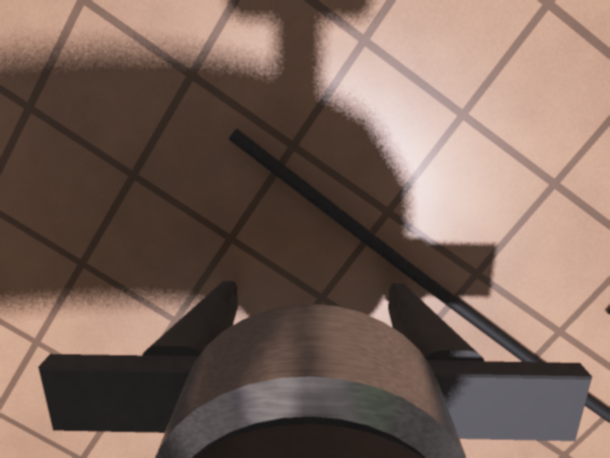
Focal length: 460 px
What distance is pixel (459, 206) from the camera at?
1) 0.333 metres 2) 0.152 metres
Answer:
2) 0.152 metres
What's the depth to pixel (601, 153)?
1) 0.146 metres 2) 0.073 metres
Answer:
1) 0.146 metres
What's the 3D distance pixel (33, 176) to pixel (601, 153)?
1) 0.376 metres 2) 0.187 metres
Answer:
2) 0.187 metres
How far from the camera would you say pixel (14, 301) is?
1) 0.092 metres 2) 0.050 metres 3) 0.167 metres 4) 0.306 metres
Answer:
3) 0.167 metres
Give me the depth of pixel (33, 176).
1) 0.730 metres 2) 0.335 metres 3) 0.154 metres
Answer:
3) 0.154 metres
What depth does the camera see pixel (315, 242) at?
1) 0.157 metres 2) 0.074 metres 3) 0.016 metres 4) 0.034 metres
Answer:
1) 0.157 metres
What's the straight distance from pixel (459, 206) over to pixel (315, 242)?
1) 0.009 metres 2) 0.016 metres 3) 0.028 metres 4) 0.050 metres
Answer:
4) 0.050 metres
